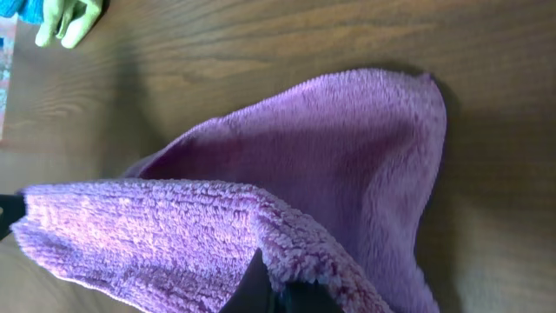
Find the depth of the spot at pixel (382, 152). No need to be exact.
14cm

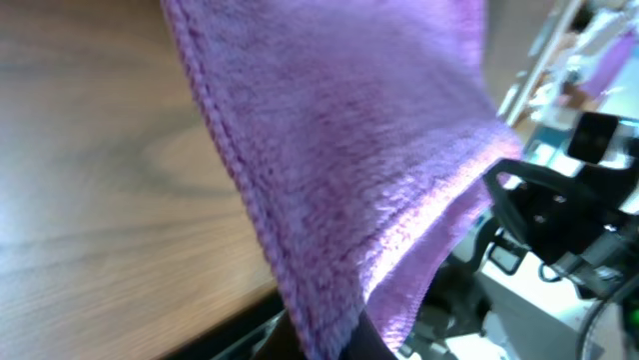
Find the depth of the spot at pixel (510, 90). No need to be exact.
80cm

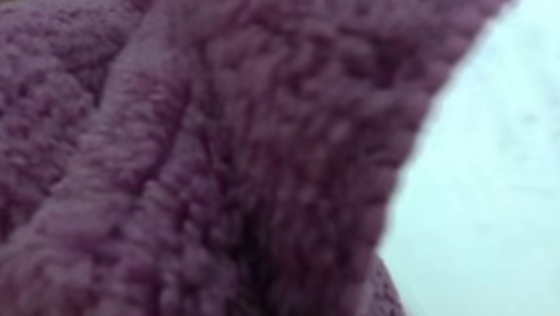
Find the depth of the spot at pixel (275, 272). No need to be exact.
7cm

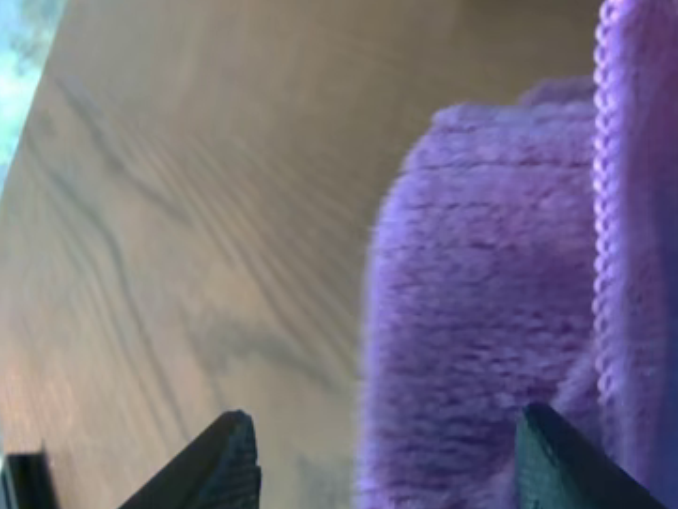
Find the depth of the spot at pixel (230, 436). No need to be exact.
9cm

